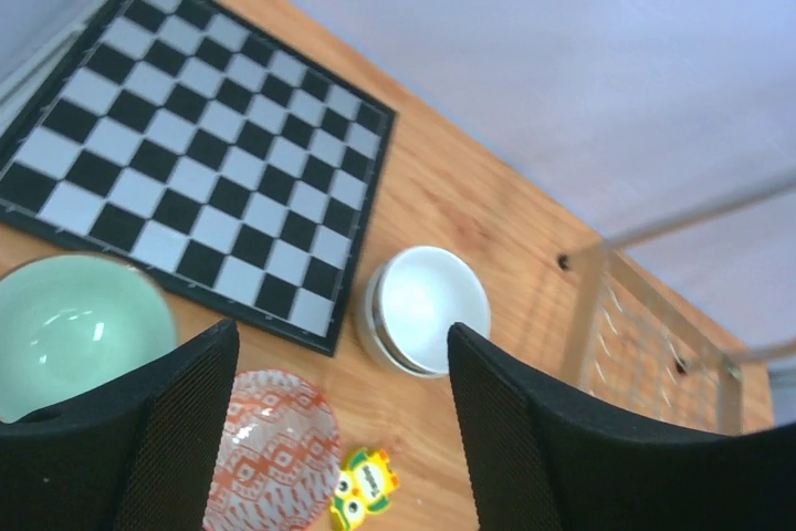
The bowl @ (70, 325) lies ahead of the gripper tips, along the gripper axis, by 9.2 centimetres.
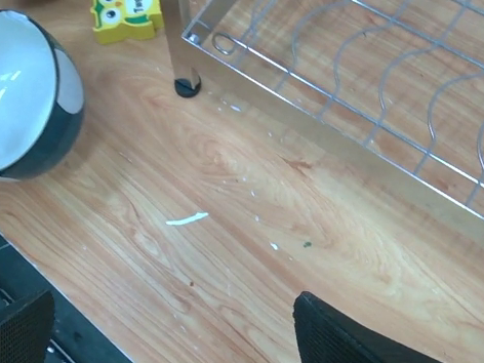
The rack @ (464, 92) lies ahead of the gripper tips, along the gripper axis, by 24.7 centimetres.
